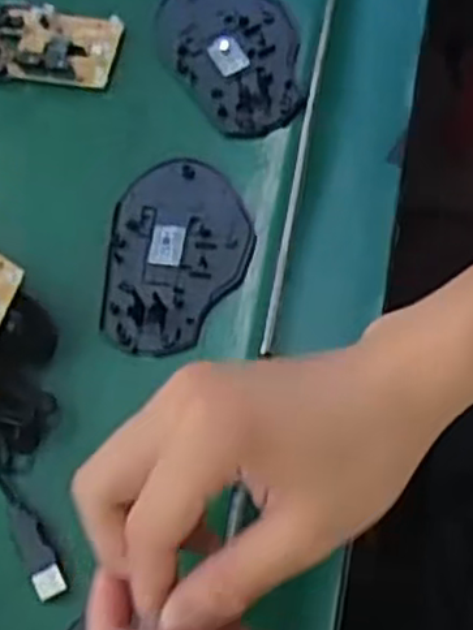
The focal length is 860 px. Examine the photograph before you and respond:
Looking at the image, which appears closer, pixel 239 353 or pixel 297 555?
pixel 297 555

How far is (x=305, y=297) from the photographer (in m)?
0.45

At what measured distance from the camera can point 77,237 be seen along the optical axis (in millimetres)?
502

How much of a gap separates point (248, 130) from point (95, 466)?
0.818 feet

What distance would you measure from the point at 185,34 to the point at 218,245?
5.60 inches

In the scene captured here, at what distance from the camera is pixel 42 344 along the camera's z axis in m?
0.46

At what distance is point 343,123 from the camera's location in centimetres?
49.3

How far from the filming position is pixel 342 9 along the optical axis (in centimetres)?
53.2

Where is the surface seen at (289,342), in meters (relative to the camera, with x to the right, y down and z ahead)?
(0.028, 0.015, 0.442)

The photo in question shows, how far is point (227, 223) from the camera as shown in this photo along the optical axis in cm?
46.9

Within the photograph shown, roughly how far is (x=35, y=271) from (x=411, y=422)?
0.27 meters

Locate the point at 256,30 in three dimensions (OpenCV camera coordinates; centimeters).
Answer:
(1.4, -16.2, 51.9)

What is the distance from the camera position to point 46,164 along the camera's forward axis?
524mm

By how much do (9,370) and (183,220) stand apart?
0.12 metres

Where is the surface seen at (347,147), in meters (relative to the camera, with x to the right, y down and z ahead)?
(0.063, -0.092, 0.484)

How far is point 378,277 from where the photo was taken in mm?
444

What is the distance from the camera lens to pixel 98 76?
52.0 centimetres

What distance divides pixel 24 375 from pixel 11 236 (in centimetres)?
10.0

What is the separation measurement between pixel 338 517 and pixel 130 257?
0.23 metres
